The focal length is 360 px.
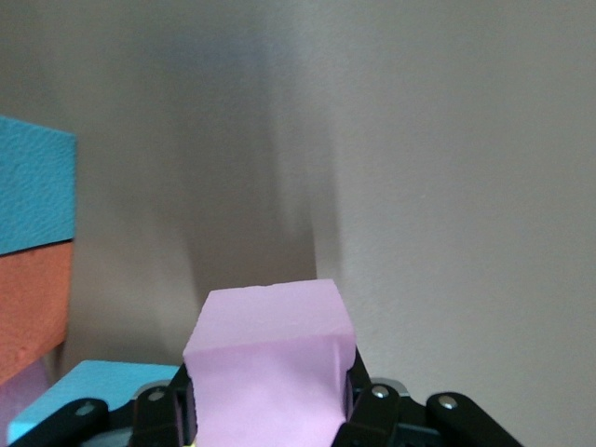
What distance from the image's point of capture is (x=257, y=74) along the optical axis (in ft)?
0.685

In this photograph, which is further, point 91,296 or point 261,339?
point 91,296

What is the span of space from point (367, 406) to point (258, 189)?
0.453 ft

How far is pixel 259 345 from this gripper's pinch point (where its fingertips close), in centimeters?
4.8

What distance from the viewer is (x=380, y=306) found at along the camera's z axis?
22.3cm

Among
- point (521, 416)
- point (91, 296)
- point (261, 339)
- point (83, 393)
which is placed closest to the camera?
point (261, 339)

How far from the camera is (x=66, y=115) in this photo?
0.672 feet

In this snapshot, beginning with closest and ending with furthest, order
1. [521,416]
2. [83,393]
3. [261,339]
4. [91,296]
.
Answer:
[261,339]
[83,393]
[91,296]
[521,416]

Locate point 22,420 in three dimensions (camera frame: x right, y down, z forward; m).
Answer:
(-0.124, 0.087, 0.160)

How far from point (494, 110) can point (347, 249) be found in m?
0.124

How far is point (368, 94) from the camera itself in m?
0.213

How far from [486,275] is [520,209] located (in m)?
0.046

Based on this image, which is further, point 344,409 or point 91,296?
point 91,296

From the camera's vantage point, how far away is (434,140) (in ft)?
0.713

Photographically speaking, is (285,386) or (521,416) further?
(521,416)

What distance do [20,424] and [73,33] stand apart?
7.94 inches

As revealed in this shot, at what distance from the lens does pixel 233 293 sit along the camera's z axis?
0.516ft

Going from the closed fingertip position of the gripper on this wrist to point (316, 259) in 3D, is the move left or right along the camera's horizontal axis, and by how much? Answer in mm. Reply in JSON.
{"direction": "right", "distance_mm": 21}

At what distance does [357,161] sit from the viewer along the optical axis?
21.6 cm

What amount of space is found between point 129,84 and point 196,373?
0.168m

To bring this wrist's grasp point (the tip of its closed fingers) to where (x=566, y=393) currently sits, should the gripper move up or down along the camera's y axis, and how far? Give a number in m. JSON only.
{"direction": "down", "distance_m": 0.051}

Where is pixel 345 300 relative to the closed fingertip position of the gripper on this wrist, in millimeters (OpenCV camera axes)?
(38, -13, 58)

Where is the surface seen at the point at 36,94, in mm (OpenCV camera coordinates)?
(-150, -74, 203)

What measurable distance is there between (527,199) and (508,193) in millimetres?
13

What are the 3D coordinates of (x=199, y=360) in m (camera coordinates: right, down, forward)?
(-0.034, 0.046, 0.120)

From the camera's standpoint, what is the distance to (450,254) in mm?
223

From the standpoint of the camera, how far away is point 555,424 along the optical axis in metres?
0.236
